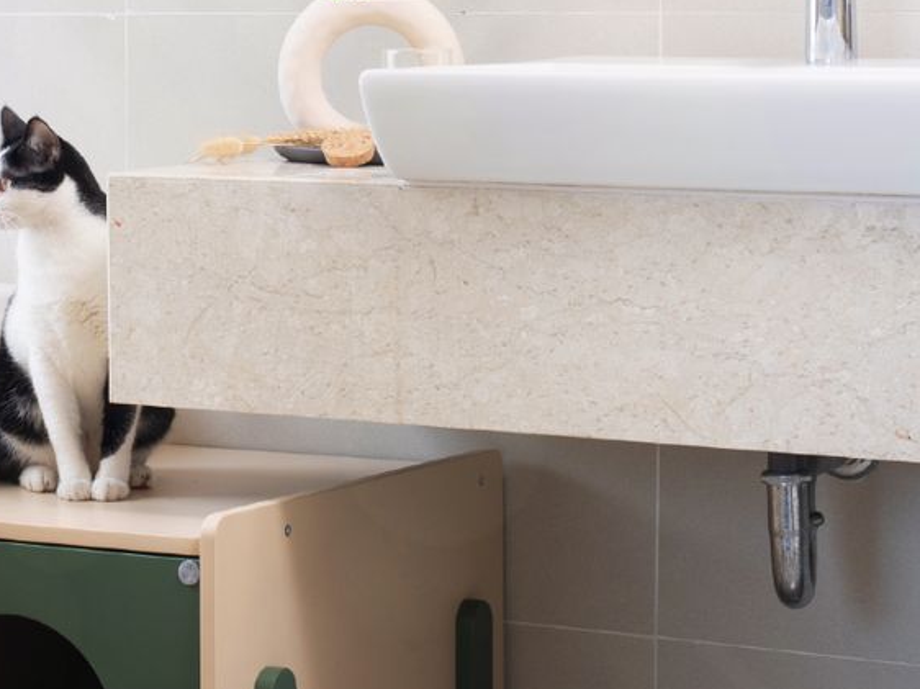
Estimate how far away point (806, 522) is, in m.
1.959
